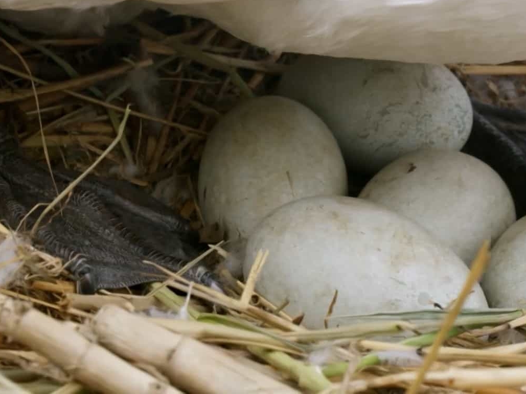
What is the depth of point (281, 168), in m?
1.332
